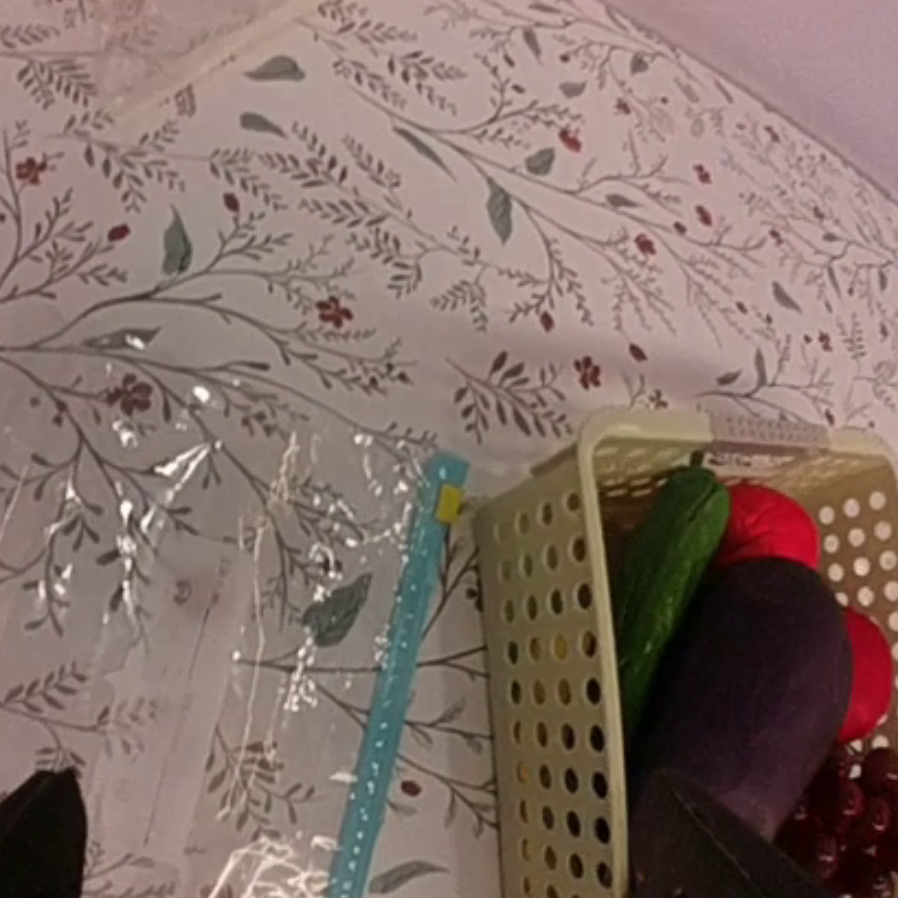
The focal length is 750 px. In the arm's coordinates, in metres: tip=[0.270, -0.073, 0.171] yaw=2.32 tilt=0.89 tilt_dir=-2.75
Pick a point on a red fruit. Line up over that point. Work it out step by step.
Red fruit: at (874, 668)
Going straight down, the gripper lands at: (179, 753)
Gap right in the image ≈ 0.272 m
Gap up in the image ≈ 0.015 m
Image right, in the arm's axes = (cos(yaw), sin(yaw)) = (cos(2.32), sin(2.32)) = (-0.681, 0.732)
Image up, in the arm's axes = (-sin(yaw), cos(yaw)) = (-0.732, -0.681)
Move = gap right × image right + gap up × image up = 0.272 × (-0.681, 0.732) + 0.015 × (-0.732, -0.681) = (-0.196, 0.189) m
New position = tip + move = (0.270, -0.073) + (-0.196, 0.189) = (0.074, 0.116) m
Length of the move = √((-0.196)² + 0.189²) = 0.272 m
Lined up before the move (within 0.02 m)? 0.272 ≥ 0.02, so no
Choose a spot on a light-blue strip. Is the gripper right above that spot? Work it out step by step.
Light-blue strip: at (367, 809)
Going straight down, the gripper lands at: (179, 753)
Gap right in the image ≈ 0.068 m
Gap up in the image ≈ -0.021 m
Image right, in the arm's axes = (cos(yaw), sin(yaw)) = (cos(2.32), sin(2.32)) = (-0.681, 0.732)
Image up, in the arm's axes = (-sin(yaw), cos(yaw)) = (-0.732, -0.681)
Move = gap right × image right + gap up × image up = 0.068 × (-0.681, 0.732) + (-0.021) × (-0.732, -0.681) = (-0.031, 0.064) m
New position = tip + move = (0.270, -0.073) + (-0.031, 0.064) = (0.239, -0.009) m
Length of the move = √((-0.031)² + 0.064²) = 0.071 m
Lined up (within 0.02 m)? 0.071 ≥ 0.02, so no
